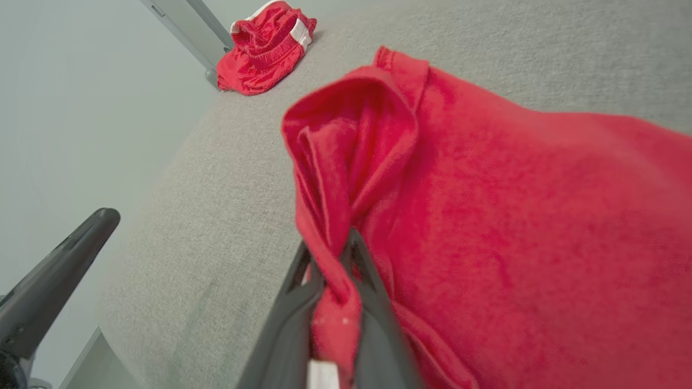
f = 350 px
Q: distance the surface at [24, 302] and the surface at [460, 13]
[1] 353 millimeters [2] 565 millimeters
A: [1]
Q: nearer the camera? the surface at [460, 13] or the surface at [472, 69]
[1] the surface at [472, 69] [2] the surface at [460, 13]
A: [1]
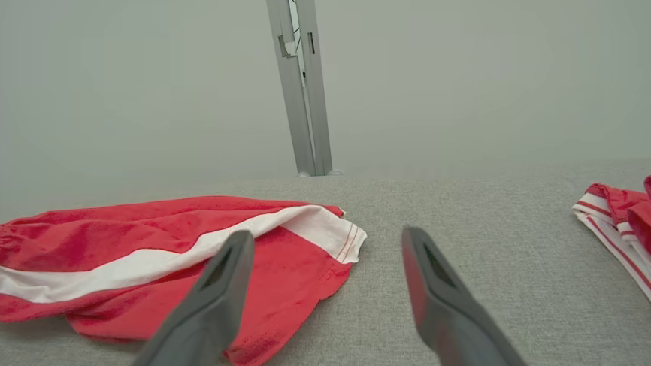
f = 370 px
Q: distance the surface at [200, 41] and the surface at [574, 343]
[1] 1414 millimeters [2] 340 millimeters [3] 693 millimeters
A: [3]
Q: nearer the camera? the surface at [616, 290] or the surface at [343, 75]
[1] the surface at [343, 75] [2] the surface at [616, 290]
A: [2]
